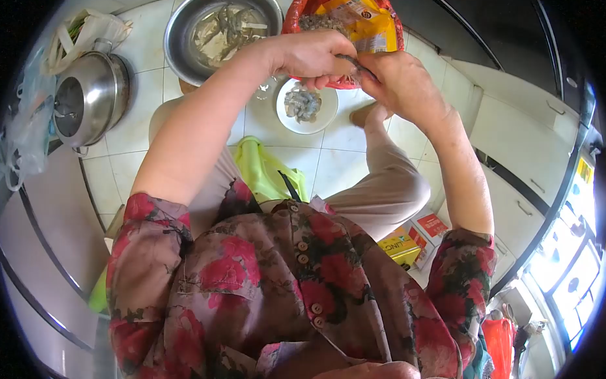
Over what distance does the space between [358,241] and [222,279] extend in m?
0.188

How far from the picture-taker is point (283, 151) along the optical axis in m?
0.738

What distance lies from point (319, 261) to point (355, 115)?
2.087 ft

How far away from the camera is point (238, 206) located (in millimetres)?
340

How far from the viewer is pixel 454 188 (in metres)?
0.206

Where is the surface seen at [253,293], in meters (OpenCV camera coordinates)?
(-0.050, 0.104, 0.179)

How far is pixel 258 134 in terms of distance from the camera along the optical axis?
2.218 ft

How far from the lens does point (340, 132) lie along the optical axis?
0.753 m

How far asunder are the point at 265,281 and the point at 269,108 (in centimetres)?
59.6

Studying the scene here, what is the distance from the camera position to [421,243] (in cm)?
94.2

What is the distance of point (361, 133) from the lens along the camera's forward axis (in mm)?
771

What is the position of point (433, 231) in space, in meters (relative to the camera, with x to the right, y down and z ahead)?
(0.730, 0.226, 0.932)

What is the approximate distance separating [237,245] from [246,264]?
0.086ft

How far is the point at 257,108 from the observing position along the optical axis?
0.651 m

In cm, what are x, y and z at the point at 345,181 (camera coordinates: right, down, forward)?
(19.3, -3.5, 89.7)

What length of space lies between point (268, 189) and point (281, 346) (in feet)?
1.395

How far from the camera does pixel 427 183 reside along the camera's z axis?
1.429 ft

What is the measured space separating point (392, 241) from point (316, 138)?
21.30 inches
